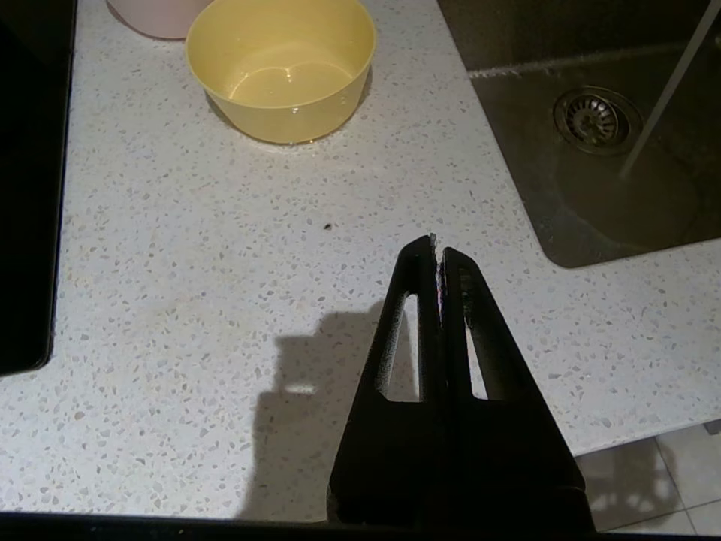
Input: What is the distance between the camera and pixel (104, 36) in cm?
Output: 36.8 centimetres
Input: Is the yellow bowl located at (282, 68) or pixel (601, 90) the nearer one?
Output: the yellow bowl located at (282, 68)
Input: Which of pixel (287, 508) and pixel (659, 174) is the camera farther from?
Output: pixel (659, 174)
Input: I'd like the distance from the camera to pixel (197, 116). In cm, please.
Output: 33.7 centimetres
